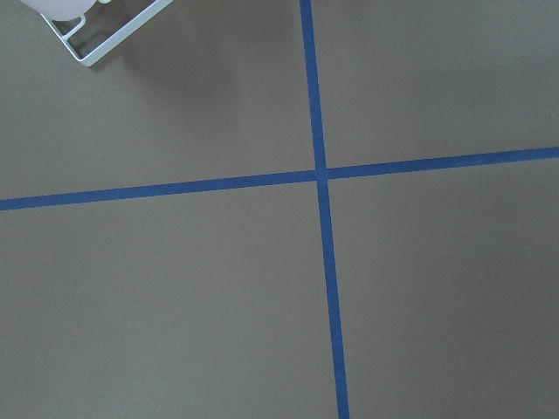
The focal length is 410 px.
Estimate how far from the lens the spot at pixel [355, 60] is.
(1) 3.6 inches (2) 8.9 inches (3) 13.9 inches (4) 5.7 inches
3
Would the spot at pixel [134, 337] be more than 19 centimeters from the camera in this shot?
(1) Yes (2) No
1
